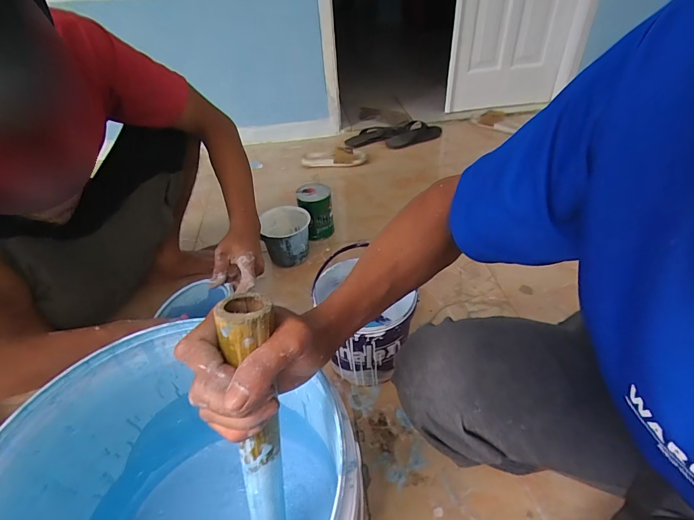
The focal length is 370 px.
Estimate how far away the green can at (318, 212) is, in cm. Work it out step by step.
Opposite edges: (311, 183), (317, 240)
Actual span ≈ 17.2 cm
Span in the image = sqrt((317 - 311)^2 + (240 - 183)^2) = 57 px
Depth = focal length * actual span / span in the image = 370 * 17.2 / 57 = 111.6 cm
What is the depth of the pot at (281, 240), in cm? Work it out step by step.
Opposite edges: (284, 205), (284, 267)
Actual span ≈ 17.2 cm
Span in the image = 267 - 205 = 62 px
Depth = focal length * actual span / span in the image = 370 * 17.2 / 62 = 102.6 cm
